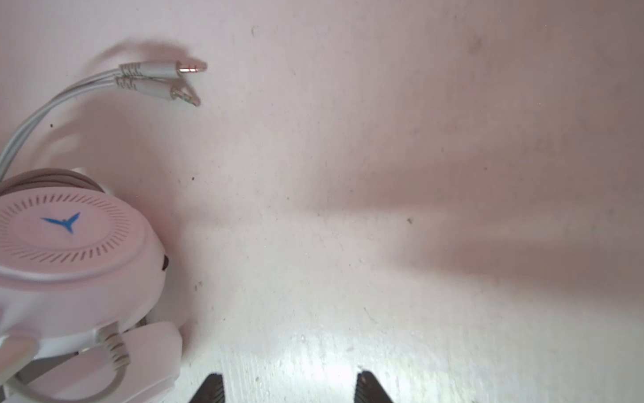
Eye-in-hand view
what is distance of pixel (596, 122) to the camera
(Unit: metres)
Maybe 0.100 m.
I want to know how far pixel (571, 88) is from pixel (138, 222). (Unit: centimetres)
It's about 19.2 cm.
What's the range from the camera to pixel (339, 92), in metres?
0.129 m or so.
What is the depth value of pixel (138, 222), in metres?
Roughly 0.158 m.
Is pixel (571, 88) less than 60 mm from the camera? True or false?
false
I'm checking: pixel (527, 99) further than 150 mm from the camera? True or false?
false
